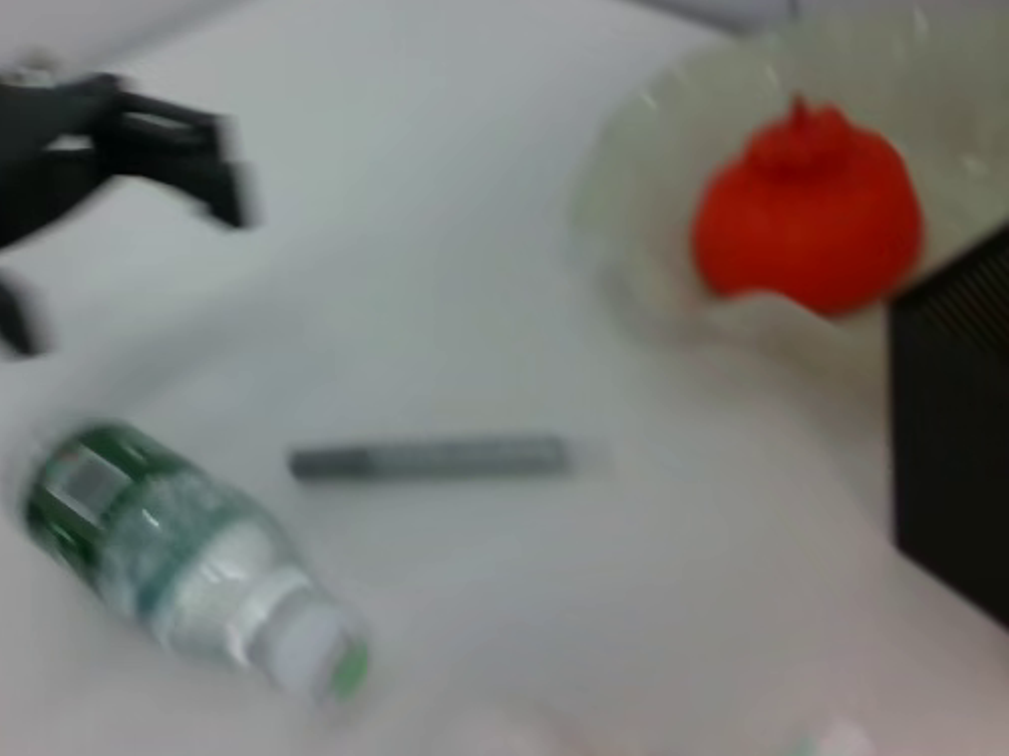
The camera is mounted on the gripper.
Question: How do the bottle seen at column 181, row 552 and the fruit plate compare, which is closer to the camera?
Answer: the bottle

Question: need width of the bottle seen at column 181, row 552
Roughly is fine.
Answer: about 0.06 meters

